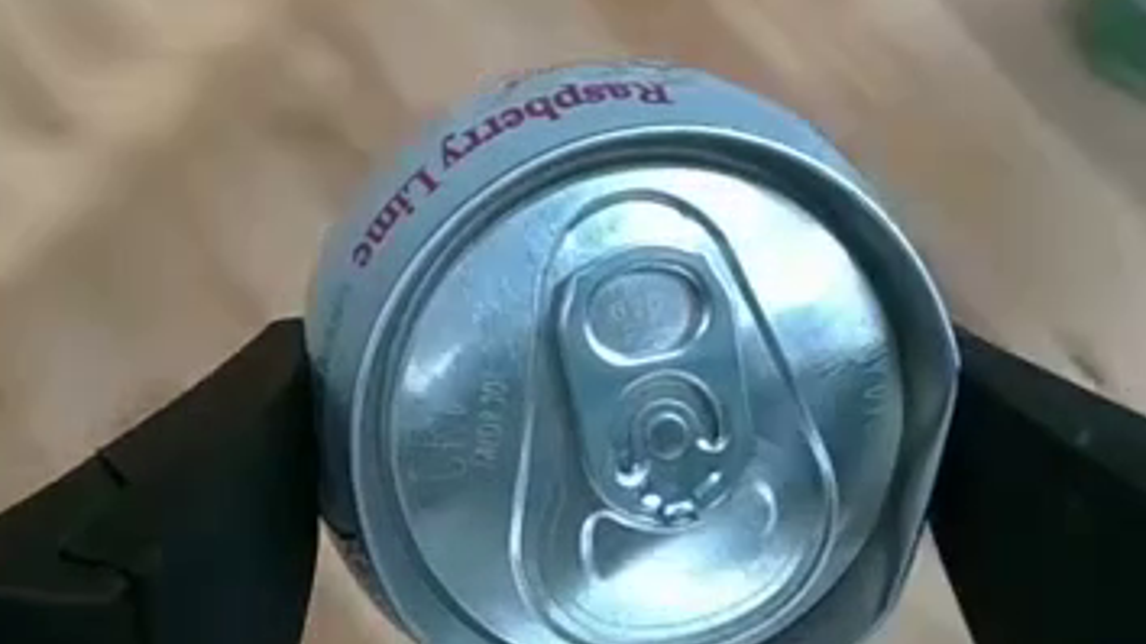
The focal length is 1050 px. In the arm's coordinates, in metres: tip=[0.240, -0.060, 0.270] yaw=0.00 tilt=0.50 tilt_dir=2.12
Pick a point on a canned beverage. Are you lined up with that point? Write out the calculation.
Canned beverage: at (619, 396)
Spot straight below the gripper: (646, 361)
Error right in the picture ~ 0.002 m
Error up in the picture ~ 0.000 m
Picture right, in the arm's axes = (cos(yaw), sin(yaw)) = (cos(0.00), sin(0.00)) = (1.000, 0.000)
Picture up, in the arm's axes = (-sin(yaw), cos(yaw)) = (0.000, 1.000)
Move = error right * picture right + error up * picture up = 0.002 * (1.000, 0.000) + 0.000 * (0.000, 1.000) = (0.002, 0.000) m
Target = tip + move = (0.240, -0.060) + (0.002, 0.000) = (0.242, -0.060) m
Length of the move = sqrt(0.002**2 + 0.000**2) = 0.002 m
Lined up (within 0.02 m)? 0.002 < 0.02, so yes
